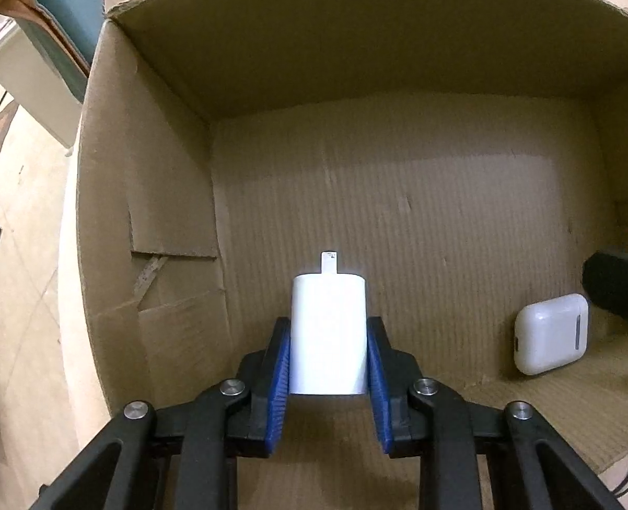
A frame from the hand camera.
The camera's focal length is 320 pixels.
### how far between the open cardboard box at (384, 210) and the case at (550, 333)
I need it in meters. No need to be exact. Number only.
0.12

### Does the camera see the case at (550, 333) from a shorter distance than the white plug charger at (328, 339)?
No

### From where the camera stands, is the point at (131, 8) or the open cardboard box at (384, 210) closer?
point at (131, 8)

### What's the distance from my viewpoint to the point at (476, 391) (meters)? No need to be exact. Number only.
0.15

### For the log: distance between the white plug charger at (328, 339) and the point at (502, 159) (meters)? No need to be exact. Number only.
0.15

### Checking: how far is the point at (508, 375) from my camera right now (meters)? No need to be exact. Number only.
0.16

